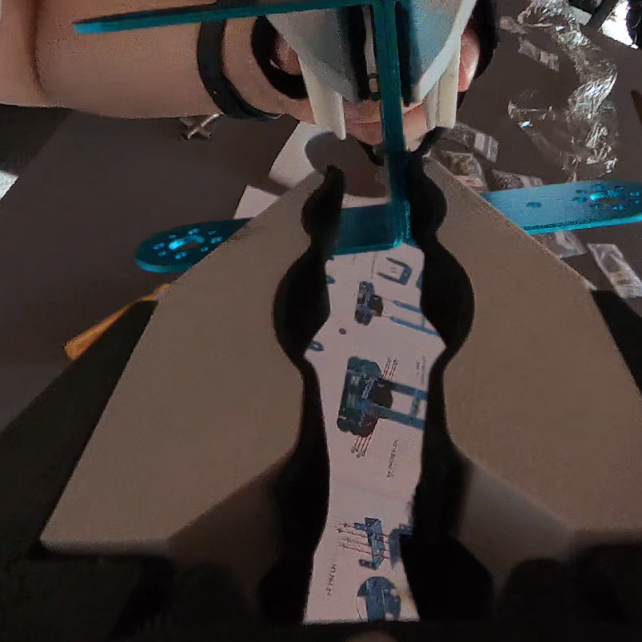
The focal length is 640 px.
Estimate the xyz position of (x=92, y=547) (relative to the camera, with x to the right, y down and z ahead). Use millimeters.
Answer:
(-22, 21, 70)

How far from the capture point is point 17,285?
1.279 feet

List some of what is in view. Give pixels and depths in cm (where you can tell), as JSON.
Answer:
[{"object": "orange tool handle", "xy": [95, 332]}, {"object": "printed instruction sheet", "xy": [364, 372], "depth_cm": 42.1}, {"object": "dark table", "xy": [15, 289], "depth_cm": 38.7}]

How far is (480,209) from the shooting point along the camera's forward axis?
11.2 cm

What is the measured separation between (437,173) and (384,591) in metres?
0.284

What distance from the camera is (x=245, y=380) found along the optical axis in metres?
0.085

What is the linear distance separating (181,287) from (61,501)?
3.6 cm

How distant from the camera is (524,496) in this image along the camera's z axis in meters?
0.069

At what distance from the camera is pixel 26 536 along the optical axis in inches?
2.80

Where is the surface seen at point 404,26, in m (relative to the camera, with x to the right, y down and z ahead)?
(0.019, -0.068, 0.138)

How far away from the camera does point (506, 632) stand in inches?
2.21

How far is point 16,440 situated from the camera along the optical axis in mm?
80

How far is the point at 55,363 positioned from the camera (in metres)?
0.371
